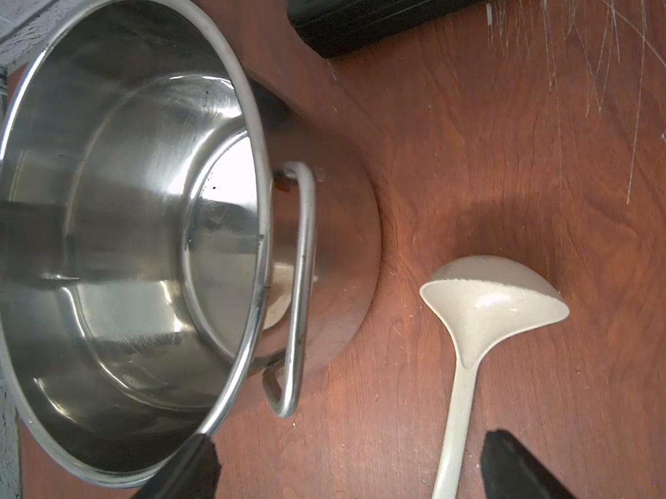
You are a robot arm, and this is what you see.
Is the surface at (158, 166) in front of the surface at (53, 455), as seen from the camera?
Answer: No.
Is the surface at (157, 496) in front of the surface at (506, 209), as seen from the camera?
Answer: Yes.
Is the surface at (488, 334) in front of the surface at (178, 282), as seen from the camera?
Answer: Yes.
From the camera, how far is the surface at (602, 202) (centimeters)?
Answer: 22
How far is the surface at (506, 209) to the surface at (53, 455) (centimeters)?
Answer: 33
Tell me how far it is between the surface at (158, 166) and the surface at (157, 496). In centimeters, please.
Answer: 33
